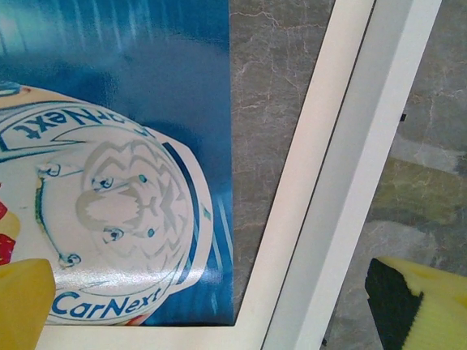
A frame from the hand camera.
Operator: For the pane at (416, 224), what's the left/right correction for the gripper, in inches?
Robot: From here, 5.9 in right.
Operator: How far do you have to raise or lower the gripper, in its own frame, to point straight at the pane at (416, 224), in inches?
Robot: Shift 2.8 in down.
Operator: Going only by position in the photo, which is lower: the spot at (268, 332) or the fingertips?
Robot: The spot at (268, 332) is lower in the photo.
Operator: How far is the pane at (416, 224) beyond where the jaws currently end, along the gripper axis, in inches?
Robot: Close to 4.6 in.
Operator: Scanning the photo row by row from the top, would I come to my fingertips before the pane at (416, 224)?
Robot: No.
